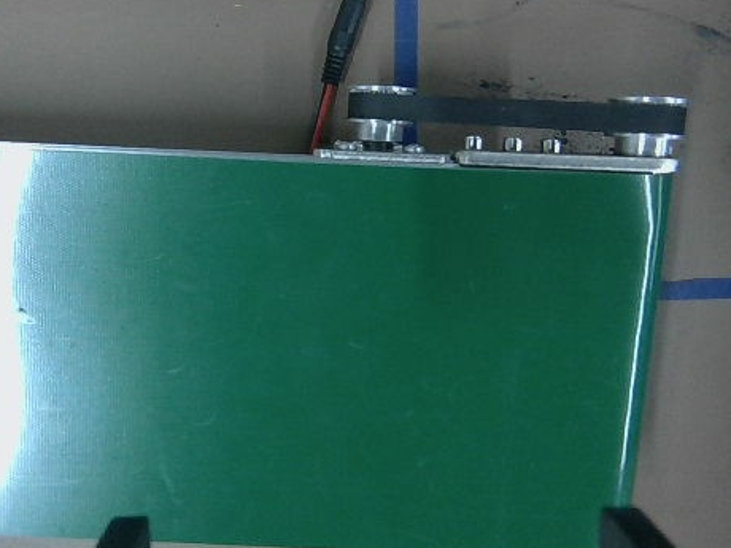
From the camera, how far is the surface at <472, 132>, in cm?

31.5

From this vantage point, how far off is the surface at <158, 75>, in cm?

31.6

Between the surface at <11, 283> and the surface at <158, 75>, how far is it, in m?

0.111

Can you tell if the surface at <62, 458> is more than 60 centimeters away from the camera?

No.

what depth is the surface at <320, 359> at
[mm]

277

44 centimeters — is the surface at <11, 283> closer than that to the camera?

Yes.

